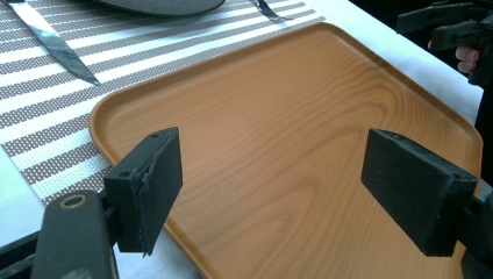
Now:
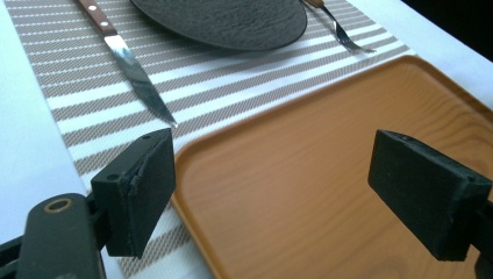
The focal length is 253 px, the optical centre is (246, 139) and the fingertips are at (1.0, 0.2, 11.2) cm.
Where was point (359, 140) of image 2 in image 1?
[280, 90]
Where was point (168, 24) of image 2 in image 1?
out of view
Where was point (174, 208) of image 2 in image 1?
[102, 151]
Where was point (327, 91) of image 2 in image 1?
[248, 51]
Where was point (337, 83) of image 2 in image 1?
[257, 44]
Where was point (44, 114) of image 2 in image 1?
out of view
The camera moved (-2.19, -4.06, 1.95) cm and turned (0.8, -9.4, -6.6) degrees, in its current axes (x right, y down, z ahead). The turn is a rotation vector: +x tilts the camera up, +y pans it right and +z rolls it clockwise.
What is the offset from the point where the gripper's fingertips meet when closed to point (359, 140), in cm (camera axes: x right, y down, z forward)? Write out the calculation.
In image 1: (280, 90)
Lens distortion: small
With the camera's turn undone = (280, 90) rotated by (-0.8, 9.4, 6.6) degrees = (329, 99)
Disparity in y = 99 - 140 = -41 px
Pixels from centre = 99 - 139 = -40 px
Depth = (focal length × move down - pixels from centre × move ahead) / disparity = (253 × (-4.06) - (-40) × 1.95) / (-41) = (-1027.18 - (-78)) / (-41) = -949.18 / (-41) = 23.2 cm
Right of the camera = (x - centre x) × depth / focal length = (359 - 246) × 23.2 / 253 = 10.4 cm
Down from the camera = (y - centre y) × depth / focal length = (140 - 139) × 23.2 / 253 = 0.1 cm
From the fingertips = (right, down, depth) - fingertips = (10.4, 0.1, 23.2) - (1.0, 0.2, 11.2) = (9.4, -0.1, 12.0) cm
Between the fingers? no
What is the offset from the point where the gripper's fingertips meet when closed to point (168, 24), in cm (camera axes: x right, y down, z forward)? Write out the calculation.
In image 1: out of view, so can't triangulate
Depth ≈ 22.7 cm
Right of the camera = (x - centre x) × depth / focal length = (168 - 246) × 22.7 / 253 = -7.0 cm
Down from the camera = (y - centre y) × depth / focal length = (24 - 139) × 22.7 / 253 = -10.3 cm
From the fingertips = (right, down, depth) - fingertips = (-7.0, -10.3, 22.7) - (1.0, 0.2, 11.2) = (-8.0, -10.5, 11.5) cm
Between the fingers? no
